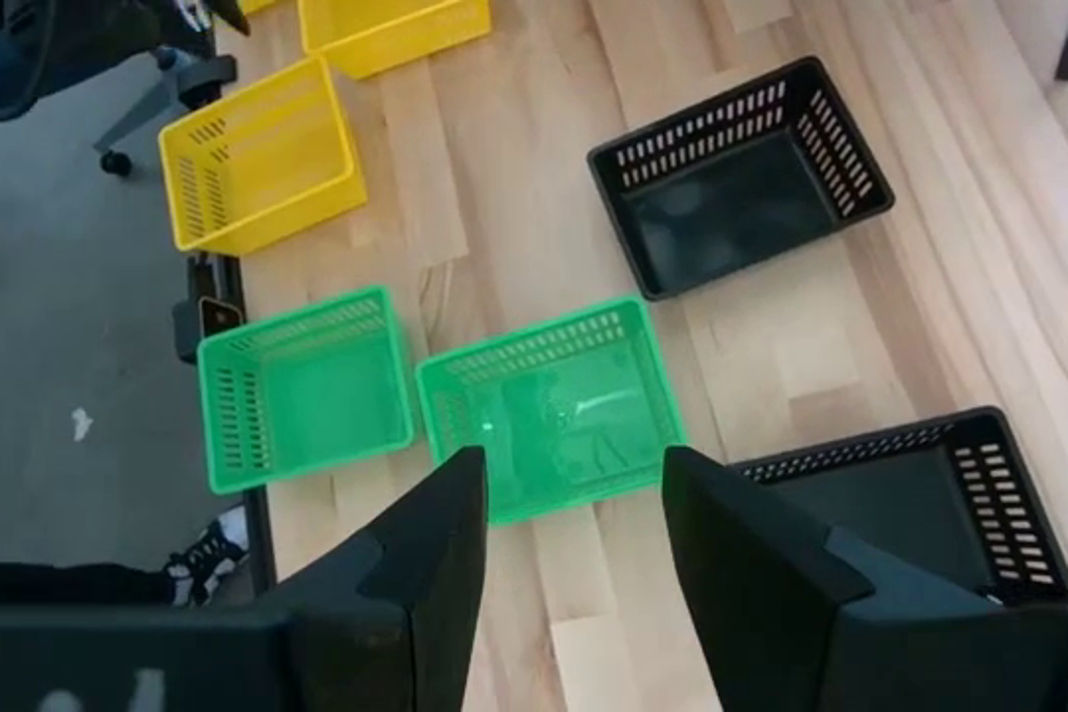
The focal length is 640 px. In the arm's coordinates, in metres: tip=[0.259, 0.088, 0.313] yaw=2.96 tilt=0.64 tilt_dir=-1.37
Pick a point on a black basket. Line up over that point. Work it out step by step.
Black basket: pixel (746, 177)
Spot straight below the gripper: (669, 499)
Offset right in the image ~ 0.062 m
Offset up in the image ~ 0.221 m
Image right, in the arm's axes = (cos(yaw), sin(yaw)) = (cos(2.96), sin(2.96)) = (-0.984, 0.181)
Image up, in the arm's axes = (-sin(yaw), cos(yaw)) = (-0.181, -0.984)
Move = offset right * image right + offset up * image up = 0.062 * (-0.984, 0.181) + 0.221 * (-0.181, -0.984) = (-0.101, -0.206) m
Target = tip + move = (0.259, 0.088) + (-0.101, -0.206) = (0.158, -0.118) m
Length of the move = sqrt((-0.101)**2 + (-0.206)**2) = 0.229 m
Lined up already (within 0.02 m)? 0.229 >= 0.02, so no
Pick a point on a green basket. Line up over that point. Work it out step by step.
Green basket: pixel (301, 374)
Spot straight below the gripper: (669, 499)
Offset right in the image ~ -0.273 m
Offset up in the image ~ 0.093 m
Image right, in the arm's axes = (cos(yaw), sin(yaw)) = (cos(2.96), sin(2.96)) = (-0.984, 0.181)
Image up, in the arm's axes = (-sin(yaw), cos(yaw)) = (-0.181, -0.984)
Move = offset right * image right + offset up * image up = -0.273 * (-0.984, 0.181) + 0.093 * (-0.181, -0.984) = (0.252, -0.141) m
Target = tip + move = (0.259, 0.088) + (0.252, -0.141) = (0.511, -0.053) m
Length of the move = sqrt(0.252**2 + (-0.141)**2) = 0.289 m
Lined up already (within 0.02 m)? 0.289 >= 0.02, so no
